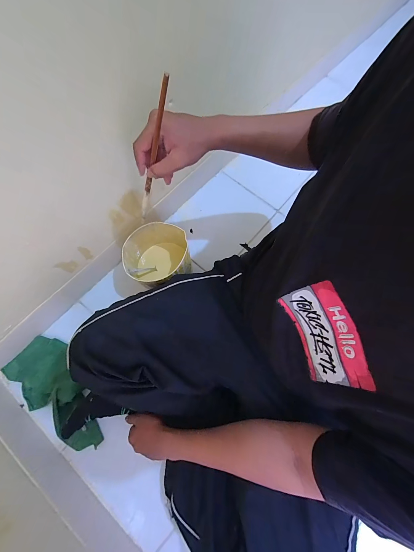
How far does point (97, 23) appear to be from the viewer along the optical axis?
1.450 ft

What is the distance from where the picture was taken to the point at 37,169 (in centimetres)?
41.0

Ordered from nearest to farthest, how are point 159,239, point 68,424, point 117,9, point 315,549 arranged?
point 315,549, point 117,9, point 68,424, point 159,239

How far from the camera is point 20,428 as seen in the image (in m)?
0.556

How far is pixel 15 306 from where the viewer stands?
1.667 ft

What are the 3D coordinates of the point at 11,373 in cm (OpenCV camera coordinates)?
(-49.6, 24.8, 59.1)

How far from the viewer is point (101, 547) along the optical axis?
17.49 inches

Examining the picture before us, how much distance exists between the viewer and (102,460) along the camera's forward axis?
1.746 ft

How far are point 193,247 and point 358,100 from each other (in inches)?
20.06

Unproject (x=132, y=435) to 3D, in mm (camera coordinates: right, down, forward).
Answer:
(-152, 327, 479)

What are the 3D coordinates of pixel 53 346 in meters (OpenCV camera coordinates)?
(-0.396, 0.181, 0.600)

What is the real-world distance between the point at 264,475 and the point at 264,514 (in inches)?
3.88

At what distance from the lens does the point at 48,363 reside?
1.893 ft

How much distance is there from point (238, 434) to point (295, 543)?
0.168 m

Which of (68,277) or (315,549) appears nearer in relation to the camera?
(315,549)

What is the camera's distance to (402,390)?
0.201m

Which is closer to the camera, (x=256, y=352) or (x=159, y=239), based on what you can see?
(x=256, y=352)

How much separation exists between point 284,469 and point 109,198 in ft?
1.884

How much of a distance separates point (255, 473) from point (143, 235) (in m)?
0.552

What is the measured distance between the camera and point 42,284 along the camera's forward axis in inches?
20.56

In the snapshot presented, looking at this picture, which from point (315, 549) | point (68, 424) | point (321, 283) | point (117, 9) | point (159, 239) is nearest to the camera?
point (321, 283)

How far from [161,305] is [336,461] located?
33.6 centimetres

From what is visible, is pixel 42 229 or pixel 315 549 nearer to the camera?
pixel 315 549
